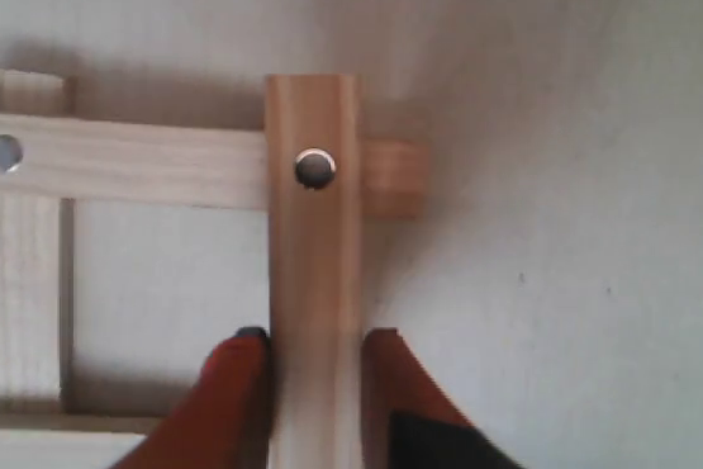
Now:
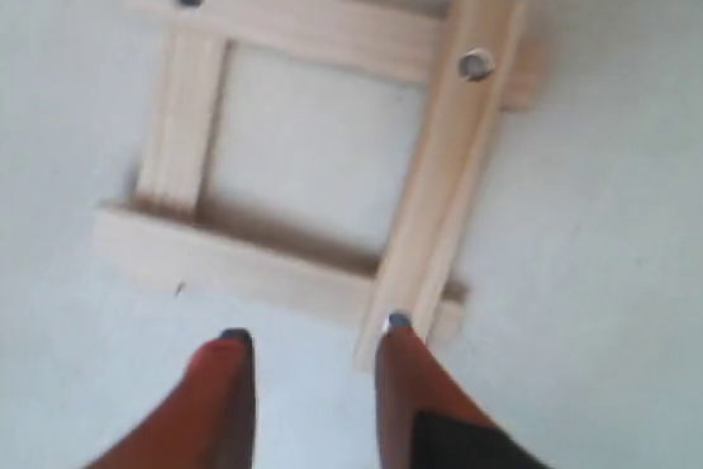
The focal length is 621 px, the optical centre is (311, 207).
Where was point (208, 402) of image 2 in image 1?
on the gripper
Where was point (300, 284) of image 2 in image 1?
hidden
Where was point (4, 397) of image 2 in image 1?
out of view
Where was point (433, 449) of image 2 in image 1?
on the gripper
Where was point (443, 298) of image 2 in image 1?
hidden
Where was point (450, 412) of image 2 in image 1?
on the gripper
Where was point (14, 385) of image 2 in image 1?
out of view
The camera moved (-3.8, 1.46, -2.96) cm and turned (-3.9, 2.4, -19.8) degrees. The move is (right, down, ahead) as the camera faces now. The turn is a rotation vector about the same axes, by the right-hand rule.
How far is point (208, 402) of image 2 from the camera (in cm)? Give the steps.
Match in image 1: it moves with the camera, so can't triangulate
Depth by eye ≈ 8.8 cm
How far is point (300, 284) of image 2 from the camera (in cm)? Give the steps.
Match in image 1: hidden, so can't triangulate
Depth by eye ≈ 18.9 cm
